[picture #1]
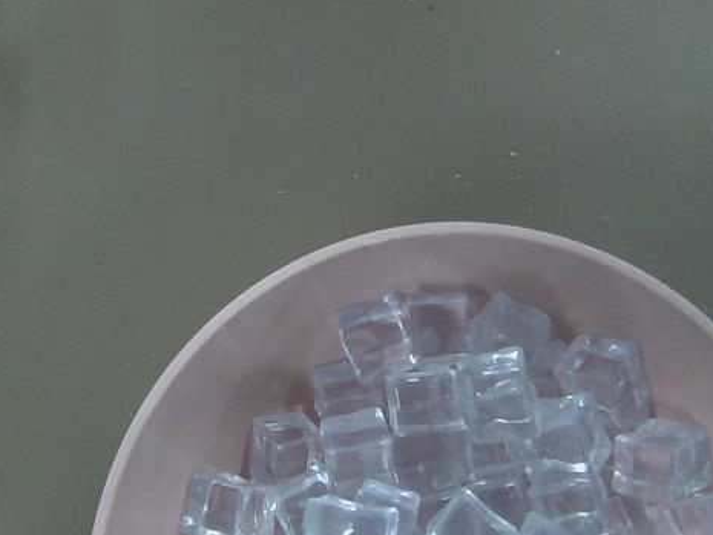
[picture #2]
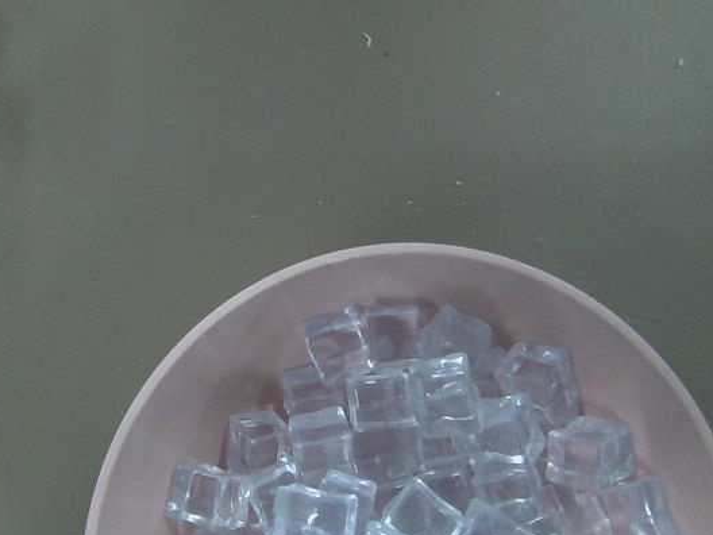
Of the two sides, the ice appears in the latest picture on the right.
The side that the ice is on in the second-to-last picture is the right.
